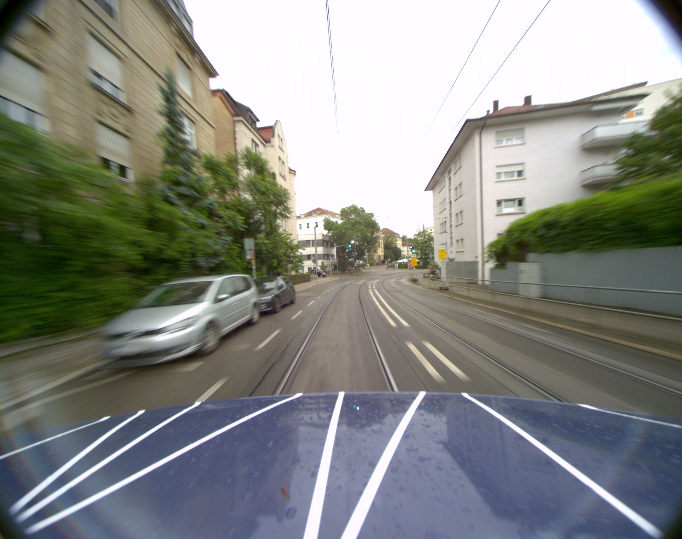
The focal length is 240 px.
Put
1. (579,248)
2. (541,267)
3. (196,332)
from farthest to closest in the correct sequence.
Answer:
(541,267) > (579,248) > (196,332)

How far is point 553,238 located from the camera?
903 cm

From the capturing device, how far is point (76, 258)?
21.5ft

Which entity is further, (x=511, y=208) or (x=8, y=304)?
(x=511, y=208)

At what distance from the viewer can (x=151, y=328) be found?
4.21m

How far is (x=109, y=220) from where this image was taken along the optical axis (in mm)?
6919

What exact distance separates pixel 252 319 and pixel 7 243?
5450 millimetres

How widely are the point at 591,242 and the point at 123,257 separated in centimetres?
1438

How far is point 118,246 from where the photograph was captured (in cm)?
762

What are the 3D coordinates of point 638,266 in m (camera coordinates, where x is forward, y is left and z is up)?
(6.41, -7.93, 0.15)

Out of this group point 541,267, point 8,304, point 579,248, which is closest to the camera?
point 8,304

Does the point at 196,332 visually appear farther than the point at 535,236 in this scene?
No

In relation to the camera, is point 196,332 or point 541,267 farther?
point 541,267

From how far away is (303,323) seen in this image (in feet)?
25.3

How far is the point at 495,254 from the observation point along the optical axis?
1300cm

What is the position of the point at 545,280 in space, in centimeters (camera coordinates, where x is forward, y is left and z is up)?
(950, -807, -33)

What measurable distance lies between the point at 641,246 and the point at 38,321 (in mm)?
15116

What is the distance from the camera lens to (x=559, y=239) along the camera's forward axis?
8.83 m

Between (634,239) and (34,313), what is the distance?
1528 cm

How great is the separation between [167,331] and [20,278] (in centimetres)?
426

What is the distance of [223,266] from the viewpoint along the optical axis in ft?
44.3

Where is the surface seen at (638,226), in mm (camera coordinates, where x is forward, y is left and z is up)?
(6425, -7961, 1213)

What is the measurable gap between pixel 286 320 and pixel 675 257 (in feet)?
34.2
